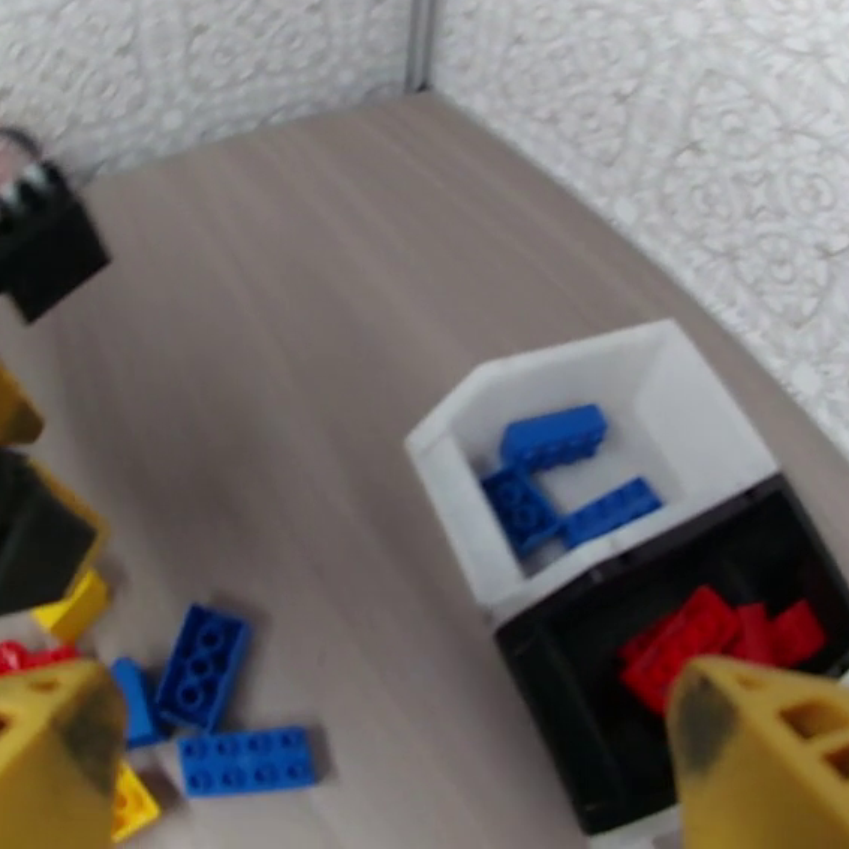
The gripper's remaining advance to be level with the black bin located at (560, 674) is 12.0 cm.
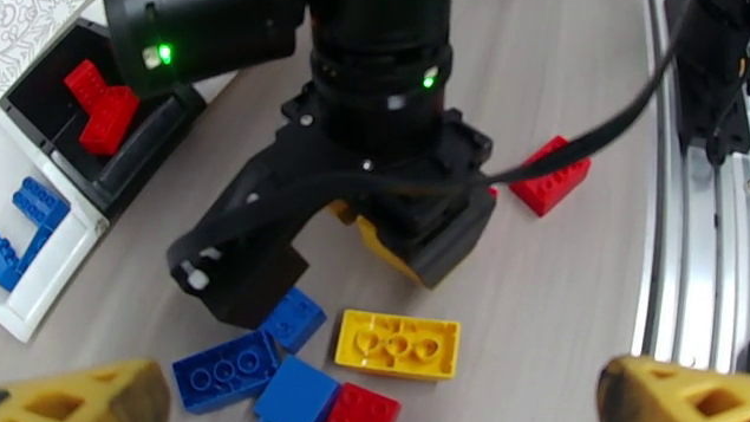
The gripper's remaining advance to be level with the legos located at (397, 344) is 12.2 cm.
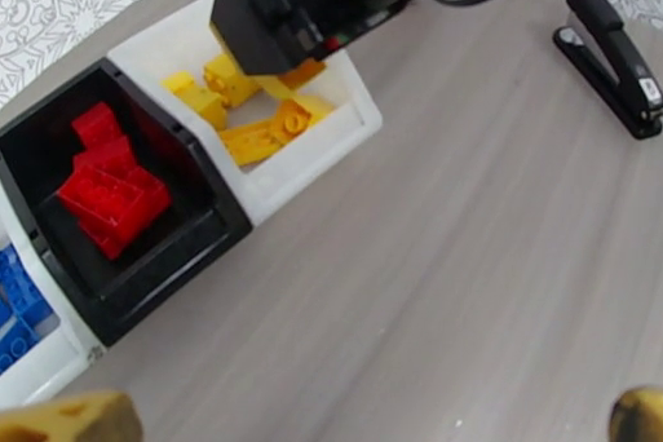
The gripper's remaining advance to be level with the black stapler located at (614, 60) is 34.2 cm.
